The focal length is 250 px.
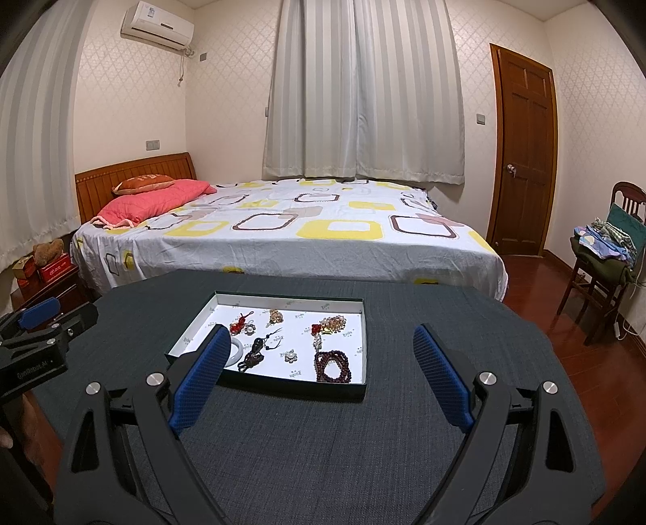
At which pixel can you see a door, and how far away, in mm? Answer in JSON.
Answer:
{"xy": [521, 161], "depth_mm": 1577}

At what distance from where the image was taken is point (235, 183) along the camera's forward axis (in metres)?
2.145

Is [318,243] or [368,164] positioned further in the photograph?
[368,164]

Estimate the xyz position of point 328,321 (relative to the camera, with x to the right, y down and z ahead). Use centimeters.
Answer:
(1.3, 11.9, 47.5)

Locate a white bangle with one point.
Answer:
(235, 350)

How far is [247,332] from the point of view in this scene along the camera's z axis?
1.465 feet

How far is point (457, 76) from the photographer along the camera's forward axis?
1.386 metres

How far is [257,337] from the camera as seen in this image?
0.414m

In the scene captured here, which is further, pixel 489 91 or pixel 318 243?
pixel 489 91

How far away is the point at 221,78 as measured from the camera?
1.749 metres

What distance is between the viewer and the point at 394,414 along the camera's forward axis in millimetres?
284

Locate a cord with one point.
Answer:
(255, 352)

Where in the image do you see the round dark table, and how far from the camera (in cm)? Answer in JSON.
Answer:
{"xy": [323, 444], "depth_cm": 24.8}

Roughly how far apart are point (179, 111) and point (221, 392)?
2.593 metres

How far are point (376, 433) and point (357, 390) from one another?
2.68 inches

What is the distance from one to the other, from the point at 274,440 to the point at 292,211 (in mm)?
893

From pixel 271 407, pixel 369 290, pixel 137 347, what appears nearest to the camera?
pixel 271 407

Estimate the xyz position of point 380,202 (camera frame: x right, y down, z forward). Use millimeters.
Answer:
(289, -285, 1185)

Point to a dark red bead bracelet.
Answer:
(331, 365)

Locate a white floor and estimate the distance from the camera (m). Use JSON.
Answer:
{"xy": [201, 323], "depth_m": 0.459}

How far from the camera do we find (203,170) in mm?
2154

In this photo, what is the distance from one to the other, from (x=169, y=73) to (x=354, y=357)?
8.875 feet

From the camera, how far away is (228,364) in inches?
14.44
